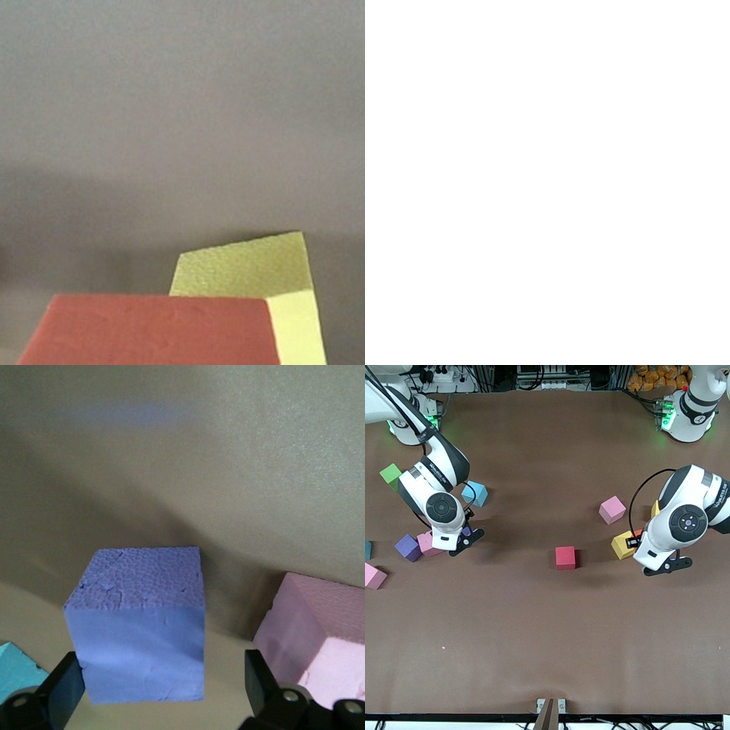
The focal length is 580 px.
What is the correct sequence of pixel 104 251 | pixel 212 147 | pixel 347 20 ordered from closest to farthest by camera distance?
pixel 347 20 → pixel 212 147 → pixel 104 251

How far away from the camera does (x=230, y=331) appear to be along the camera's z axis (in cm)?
14.0

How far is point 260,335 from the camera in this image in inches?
5.43

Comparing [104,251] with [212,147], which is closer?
[212,147]

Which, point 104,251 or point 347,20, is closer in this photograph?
point 347,20

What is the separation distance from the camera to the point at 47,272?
0.966 feet

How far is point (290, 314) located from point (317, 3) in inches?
4.93

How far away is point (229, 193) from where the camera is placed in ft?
0.885

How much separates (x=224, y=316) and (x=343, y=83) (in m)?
0.139

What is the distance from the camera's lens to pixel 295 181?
0.264 metres

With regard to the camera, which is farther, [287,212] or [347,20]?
[287,212]

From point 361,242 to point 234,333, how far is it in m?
0.150

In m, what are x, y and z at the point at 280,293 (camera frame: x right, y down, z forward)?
(0.037, 0.043, 0.220)

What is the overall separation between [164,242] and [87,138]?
61 mm

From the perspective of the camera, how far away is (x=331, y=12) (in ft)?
0.790

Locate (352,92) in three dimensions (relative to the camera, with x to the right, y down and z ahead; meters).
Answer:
(0.072, -0.038, 0.249)

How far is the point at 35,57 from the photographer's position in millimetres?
261

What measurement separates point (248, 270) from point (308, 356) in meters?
0.043

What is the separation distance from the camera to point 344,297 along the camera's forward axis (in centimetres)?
27.9

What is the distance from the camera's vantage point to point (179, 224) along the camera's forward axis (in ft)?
0.911

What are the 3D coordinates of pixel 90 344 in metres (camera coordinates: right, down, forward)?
(-0.021, 0.037, 0.132)

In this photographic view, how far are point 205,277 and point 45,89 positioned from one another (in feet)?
0.359

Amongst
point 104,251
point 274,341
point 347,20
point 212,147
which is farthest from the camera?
point 104,251
